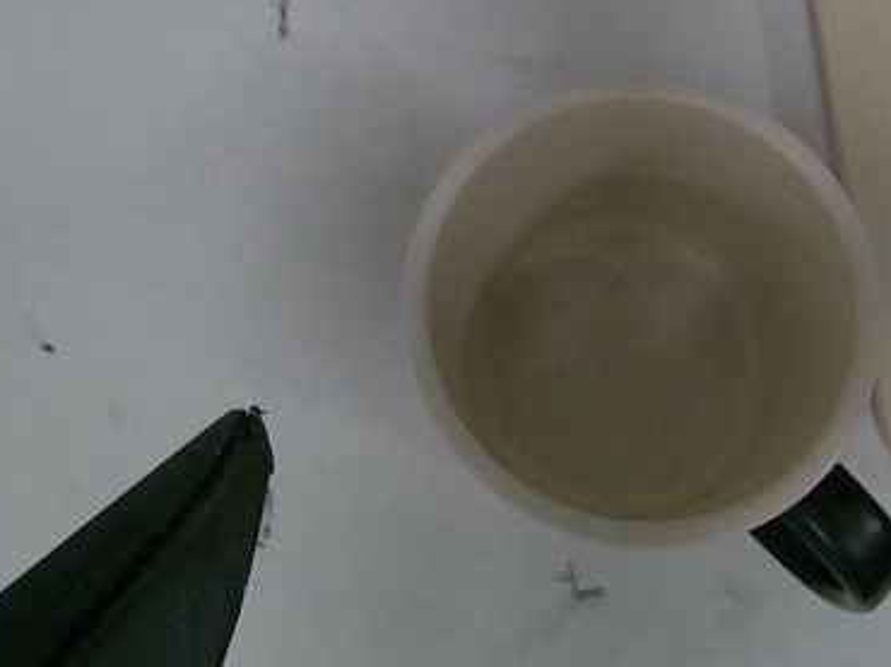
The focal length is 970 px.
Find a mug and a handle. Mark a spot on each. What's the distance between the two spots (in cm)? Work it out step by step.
Mug: pixel (644, 319), depth ≈ 27.7 cm
Handle: pixel (836, 540), depth ≈ 19.6 cm
Offset in the image plane ≈ 4.8 cm
Depth offset = 27.7 - 19.6 = 8.1 cm
Straight-line distance = √(offset in the image plane² + depth offset²) = √(4.8² + 8.1²) = 9.4 cm
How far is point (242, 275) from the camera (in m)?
0.280
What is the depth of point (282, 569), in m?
0.255
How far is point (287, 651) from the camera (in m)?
0.248
